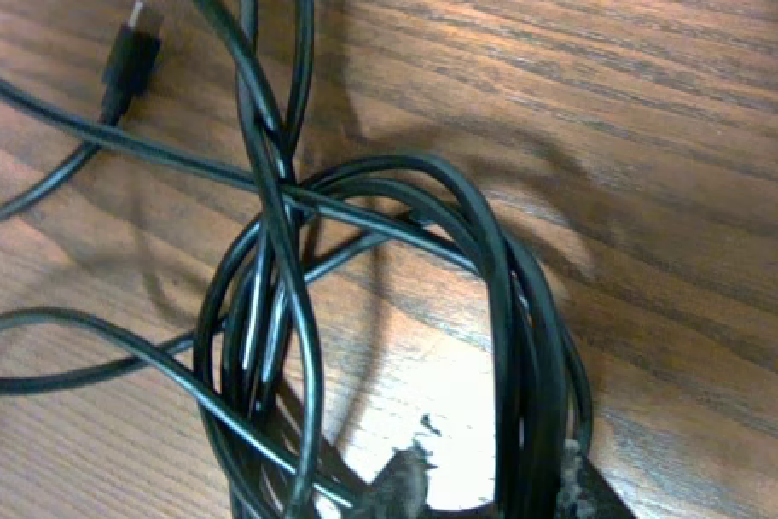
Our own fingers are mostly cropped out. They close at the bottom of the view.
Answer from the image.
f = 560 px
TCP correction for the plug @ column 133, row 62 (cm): 9.9 left, 6.9 up
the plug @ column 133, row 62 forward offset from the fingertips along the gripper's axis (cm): 10.1
